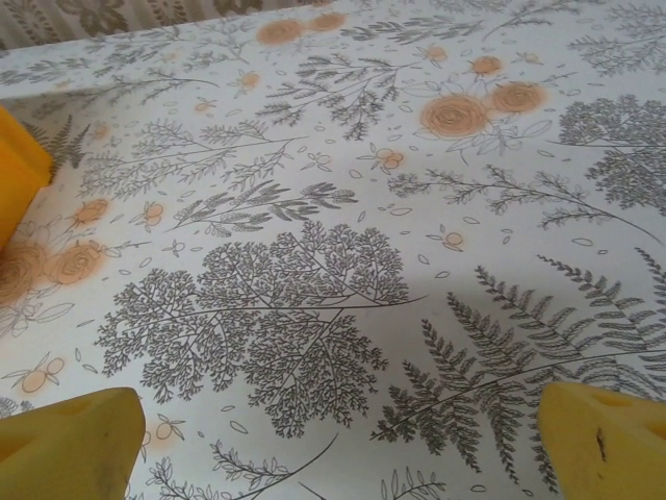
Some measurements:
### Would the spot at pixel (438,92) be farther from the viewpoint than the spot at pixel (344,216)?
yes

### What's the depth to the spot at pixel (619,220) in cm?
about 19.5 centimeters

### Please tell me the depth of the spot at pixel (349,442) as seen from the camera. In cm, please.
about 15.9 centimeters

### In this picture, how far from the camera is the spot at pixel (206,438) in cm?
about 16.8 centimeters

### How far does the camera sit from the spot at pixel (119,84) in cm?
about 33.5 centimeters

